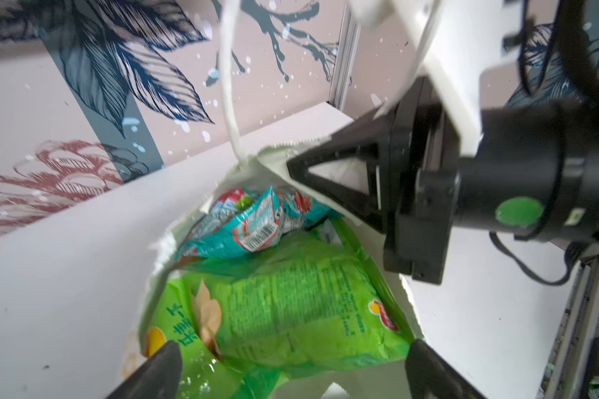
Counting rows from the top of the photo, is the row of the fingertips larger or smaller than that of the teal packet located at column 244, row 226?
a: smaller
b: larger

b

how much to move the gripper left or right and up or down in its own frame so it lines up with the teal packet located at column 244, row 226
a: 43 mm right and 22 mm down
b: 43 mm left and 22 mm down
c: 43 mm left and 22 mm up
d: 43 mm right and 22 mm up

b

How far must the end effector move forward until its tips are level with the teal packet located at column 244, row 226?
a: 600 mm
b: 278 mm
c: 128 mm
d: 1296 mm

c

